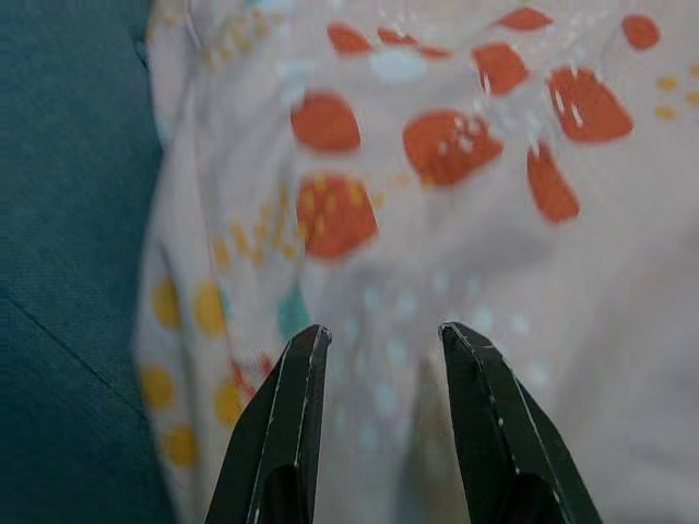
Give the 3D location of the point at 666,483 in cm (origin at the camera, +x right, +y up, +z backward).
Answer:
(7.2, -5.1, -10.1)

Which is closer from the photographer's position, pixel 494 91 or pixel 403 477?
pixel 403 477

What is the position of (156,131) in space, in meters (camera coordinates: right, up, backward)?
(-0.113, 0.074, -0.254)

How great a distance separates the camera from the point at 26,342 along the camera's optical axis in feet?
0.442

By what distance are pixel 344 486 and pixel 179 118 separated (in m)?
0.180

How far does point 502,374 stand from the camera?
85mm

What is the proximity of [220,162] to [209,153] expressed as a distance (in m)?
0.010

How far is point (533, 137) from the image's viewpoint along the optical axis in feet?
0.528

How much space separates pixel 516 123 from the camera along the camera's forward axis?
0.541ft

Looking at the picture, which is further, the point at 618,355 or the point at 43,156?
the point at 43,156

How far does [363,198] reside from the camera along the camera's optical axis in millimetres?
153

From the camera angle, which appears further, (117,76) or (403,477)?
(117,76)

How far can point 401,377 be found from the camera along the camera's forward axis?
12.2cm

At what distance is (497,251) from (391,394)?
56 millimetres

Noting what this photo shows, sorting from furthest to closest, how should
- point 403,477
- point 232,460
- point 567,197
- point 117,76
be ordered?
1. point 117,76
2. point 567,197
3. point 403,477
4. point 232,460

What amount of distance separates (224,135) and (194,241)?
0.052m

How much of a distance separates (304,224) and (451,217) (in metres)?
0.049

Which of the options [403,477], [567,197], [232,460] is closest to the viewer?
[232,460]

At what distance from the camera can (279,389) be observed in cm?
8.3

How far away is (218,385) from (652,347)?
0.128 metres

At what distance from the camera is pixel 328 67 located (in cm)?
19.7

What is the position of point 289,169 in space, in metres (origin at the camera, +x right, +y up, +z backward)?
(-0.024, 0.034, -0.168)

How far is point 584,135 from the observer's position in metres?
0.166
